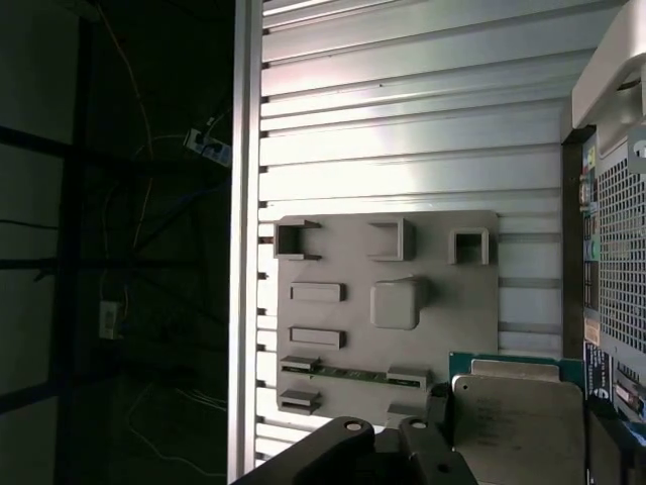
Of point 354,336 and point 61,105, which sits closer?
point 354,336

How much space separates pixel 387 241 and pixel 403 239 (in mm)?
38

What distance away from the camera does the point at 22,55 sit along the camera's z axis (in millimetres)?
1350

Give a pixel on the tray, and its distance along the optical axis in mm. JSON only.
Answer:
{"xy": [474, 304], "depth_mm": 345}

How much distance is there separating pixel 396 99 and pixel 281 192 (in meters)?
0.15

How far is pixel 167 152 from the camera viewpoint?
1.46 metres

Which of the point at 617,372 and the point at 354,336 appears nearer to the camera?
the point at 617,372

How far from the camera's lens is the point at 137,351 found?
1483mm

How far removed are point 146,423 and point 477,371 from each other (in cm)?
157.7

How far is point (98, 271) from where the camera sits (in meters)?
1.57

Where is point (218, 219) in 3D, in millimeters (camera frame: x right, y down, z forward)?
(-352, -104, 1370)

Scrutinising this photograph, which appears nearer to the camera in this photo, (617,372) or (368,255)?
(617,372)

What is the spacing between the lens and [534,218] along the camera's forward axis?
1.087ft

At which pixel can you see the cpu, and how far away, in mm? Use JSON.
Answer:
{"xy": [519, 423], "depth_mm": 152}

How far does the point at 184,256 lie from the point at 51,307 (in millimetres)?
584

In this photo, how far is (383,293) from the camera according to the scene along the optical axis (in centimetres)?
24.6

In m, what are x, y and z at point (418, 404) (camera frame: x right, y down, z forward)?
(0.086, 0.137, 0.355)

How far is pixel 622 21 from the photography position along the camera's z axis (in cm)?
20.1

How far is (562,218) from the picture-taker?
12.37 inches
